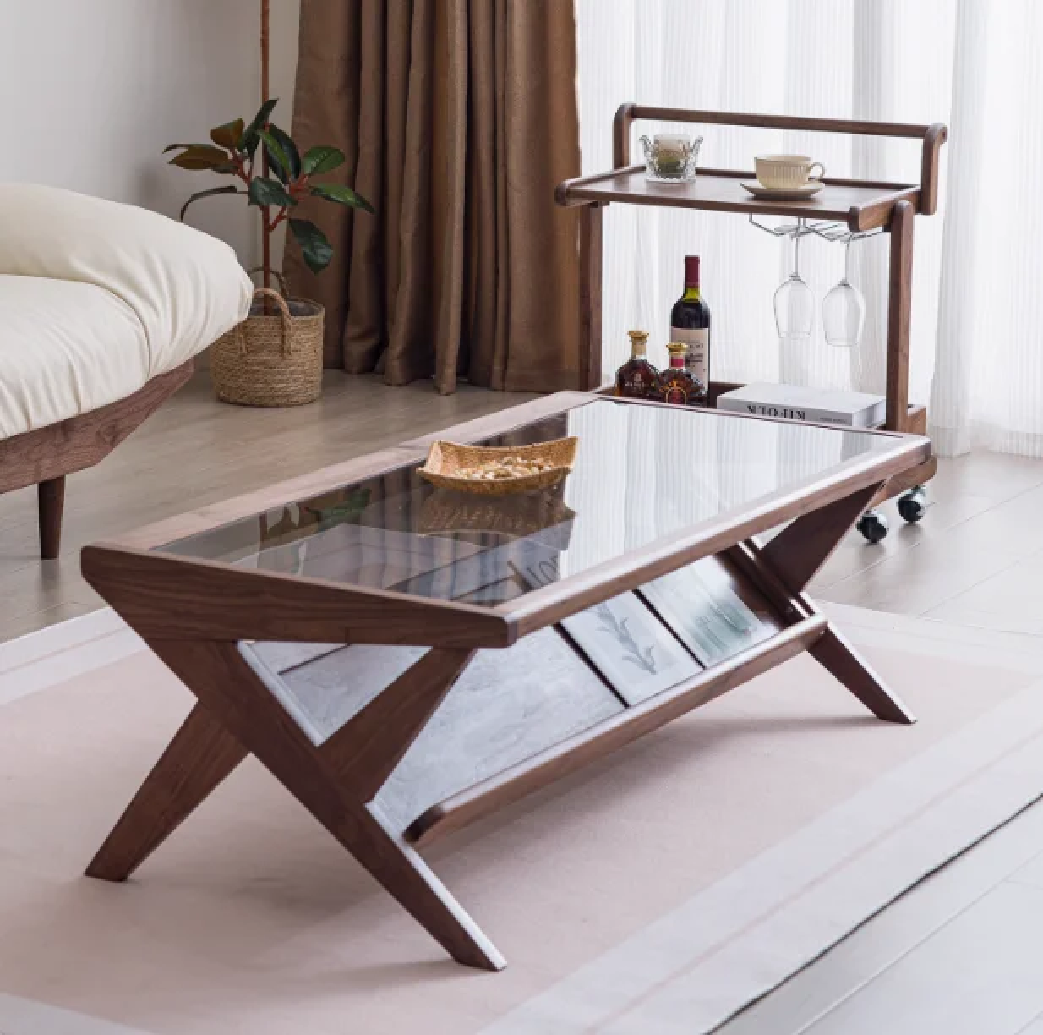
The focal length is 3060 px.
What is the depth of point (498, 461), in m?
3.912
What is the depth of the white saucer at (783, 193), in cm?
550.3
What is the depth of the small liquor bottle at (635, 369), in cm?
547.0
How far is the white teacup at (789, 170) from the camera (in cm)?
547.6
